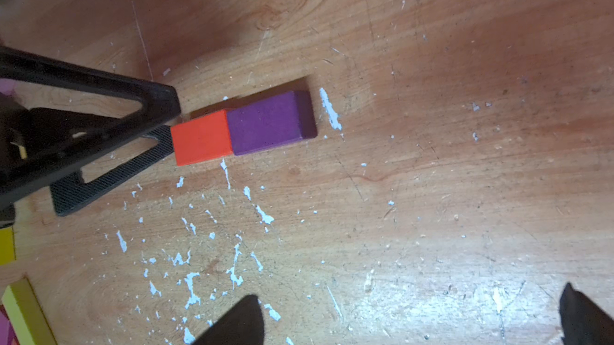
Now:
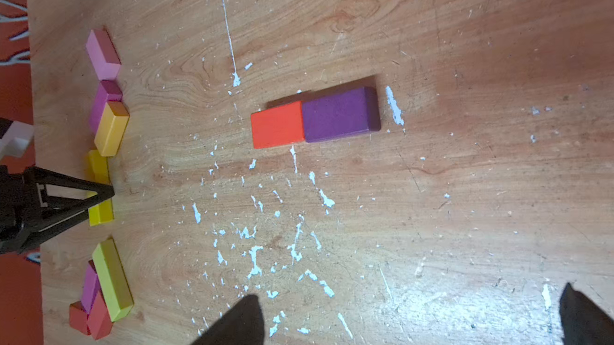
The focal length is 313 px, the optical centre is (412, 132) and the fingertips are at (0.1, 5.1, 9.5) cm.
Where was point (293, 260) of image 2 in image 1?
[234, 285]
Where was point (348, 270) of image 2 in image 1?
[293, 290]
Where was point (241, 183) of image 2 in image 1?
[169, 204]
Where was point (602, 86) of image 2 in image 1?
[540, 78]
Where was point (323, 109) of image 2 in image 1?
[252, 116]
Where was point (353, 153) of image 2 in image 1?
[289, 164]
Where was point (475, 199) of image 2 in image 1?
[420, 204]
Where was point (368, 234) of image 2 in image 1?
[311, 250]
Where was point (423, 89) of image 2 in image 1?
[359, 89]
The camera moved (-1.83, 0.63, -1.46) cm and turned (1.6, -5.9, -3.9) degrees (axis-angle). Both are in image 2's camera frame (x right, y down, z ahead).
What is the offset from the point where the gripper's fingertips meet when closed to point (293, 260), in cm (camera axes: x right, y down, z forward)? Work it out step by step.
Same point in image 1: (234, 285)
Lens distortion: small
With the camera's turn undone = (234, 285) rotated by (-1.6, 5.9, 3.9) degrees = (263, 277)
Parallax in x = 263 - 293 = -30 px
Pixels from centre = 263 - 412 = -149 px
Depth = (focal length · move right - pixels from centre · move ahead) / parallax = (313 · (-1.83) - (-149) · (-1.46)) / (-30) = (-572.79 - 217.54) / (-30) = -790.33 / (-30) = 26.3 cm
Right of the camera ≈ -10.0 cm
Down from the camera ≈ 10.1 cm
Offset = (right, down, depth) - fingertips = (-10.0, 10.1, 26.3) - (0.1, 5.1, 9.5) = (-10.1, 5.0, 16.8) cm
Would the fingertips close on that exact spot? no
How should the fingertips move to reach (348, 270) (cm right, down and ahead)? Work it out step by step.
Same point in image 1: (293, 290)
Lens distortion: small
With the camera's turn undone = (293, 290) rotated by (-1.6, 5.9, 3.9) degrees = (317, 288)
Parallax in x = 317 - 348 = -31 px
Pixels from centre = 317 - 412 = -95 px
Depth = (focal length · move right - pixels from centre · move ahead) / parallax = (313 · (-1.83) - (-95) · (-1.46)) / (-31) = (-572.79 - 138.7) / (-31) = -711.49 / (-31) = 23.0 cm
Right of the camera ≈ -4.7 cm
Down from the camera ≈ 9.4 cm
Offset = (right, down, depth) - fingertips = (-4.7, 9.4, 23.0) - (0.1, 5.1, 9.5) = (-4.8, 4.3, 13.5) cm
Would the fingertips close on that exact spot? no
